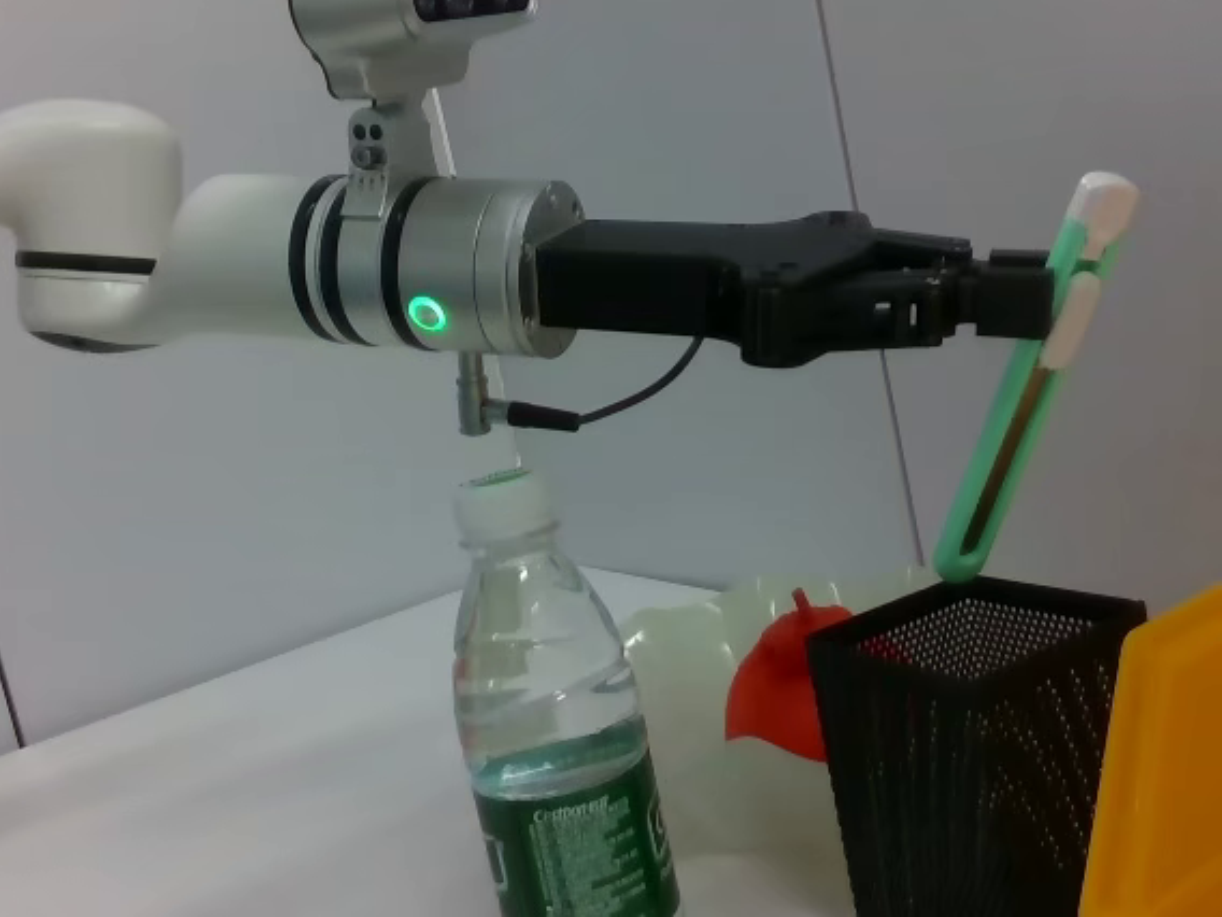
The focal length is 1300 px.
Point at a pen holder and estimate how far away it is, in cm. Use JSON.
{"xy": [960, 692], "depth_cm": 35.4}
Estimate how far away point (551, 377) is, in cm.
97.7
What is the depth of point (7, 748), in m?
0.865
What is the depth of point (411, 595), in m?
1.003
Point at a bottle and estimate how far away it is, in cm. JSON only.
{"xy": [545, 696], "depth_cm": 40.5}
